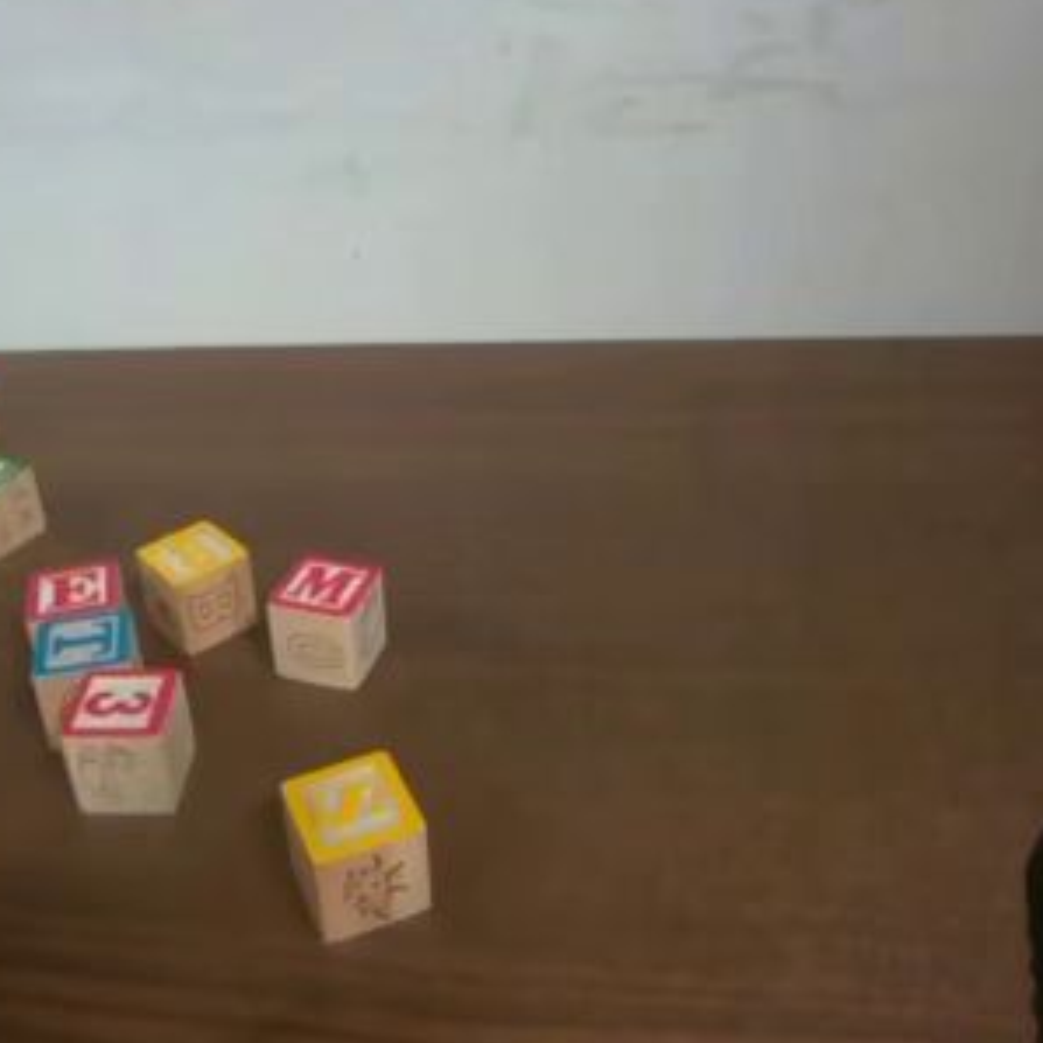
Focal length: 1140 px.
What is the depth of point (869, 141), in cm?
55.5
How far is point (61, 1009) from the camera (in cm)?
28.2
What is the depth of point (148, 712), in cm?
33.2
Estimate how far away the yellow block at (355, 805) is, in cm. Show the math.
Real size ≈ 2.9 cm
Edge pixels: (296, 825), (402, 790)
Apparent size = √((402 − 296)² + (825 − 790)²) = 112 px
Distance from the camera = focal length × real size / apparent size = 1140 × 2.9 / 112 = 29.5 cm
